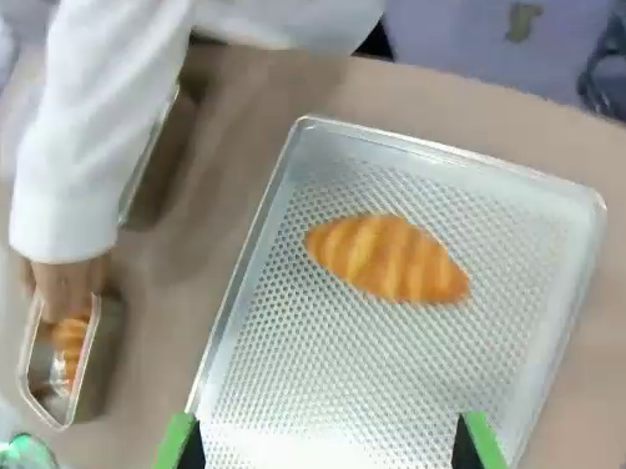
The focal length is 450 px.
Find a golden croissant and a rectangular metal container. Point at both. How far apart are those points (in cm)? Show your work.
Golden croissant: at (384, 256), depth ≈ 34.7 cm
Rectangular metal container: at (332, 391), depth ≈ 40.3 cm
Gap across the image ≈ 12.4 cm
Depth gap = 40.3 - 34.7 = 5.6 cm
Distance = √(gap across the image² + depth gap²) = √(12.4² + 5.6²) = 13.6 cm
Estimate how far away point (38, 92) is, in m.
0.653
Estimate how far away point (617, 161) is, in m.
0.332
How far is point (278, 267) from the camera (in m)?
0.436
